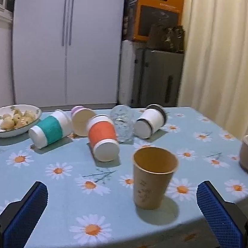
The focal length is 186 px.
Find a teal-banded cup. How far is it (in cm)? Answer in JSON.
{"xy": [49, 131], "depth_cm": 40.7}
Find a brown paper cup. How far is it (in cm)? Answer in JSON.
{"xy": [154, 176], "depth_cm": 24.4}
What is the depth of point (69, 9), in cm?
132.6
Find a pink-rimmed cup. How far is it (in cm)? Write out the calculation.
Location: (81, 119)
Opposite edges: (74, 133), (85, 107)
Size in pixels = √((85 - 74)² + (133 - 107)²) = 28 px
Actual size ≈ 7.3 cm
Distance = focal length × actual size / size in pixels = 186 × 7.3 / 28 = 48.5 cm
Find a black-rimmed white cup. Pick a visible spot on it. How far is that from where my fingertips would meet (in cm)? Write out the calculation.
Where the fingertips would meet: at (122, 180), depth ≈ 13.1 cm
Black-rimmed white cup: at (149, 120), depth ≈ 48.7 cm
Forward = object depth - fingertip depth = 48.7 - 13.1 = 35.6 cm
Right of the fingertips ≈ 7.1 cm
Down from the fingertips ≈ -6.5 cm
Straight-line distance = √(forward² + right² + down²) = √(35.6² + 7.1² + (-6.5)²) = 36.9 cm
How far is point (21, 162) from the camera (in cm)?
36.1
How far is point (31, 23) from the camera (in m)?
1.277
